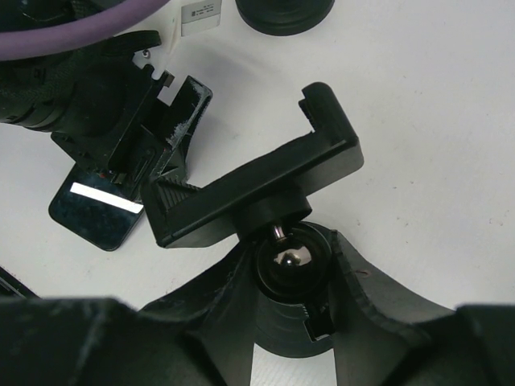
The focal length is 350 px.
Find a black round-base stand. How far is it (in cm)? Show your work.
Position in the image: (280, 18)
Endpoints: (242, 18), (324, 18)
Size in pixels = 324 − 242 = 82 px
Real size ≈ 9.1 cm
Distance from the camera = focal length × real size ÷ size in pixels = 350 × 9.1 ÷ 82 = 38.8 cm
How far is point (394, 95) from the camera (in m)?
0.352
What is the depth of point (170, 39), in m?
0.236
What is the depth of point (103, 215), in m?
0.335
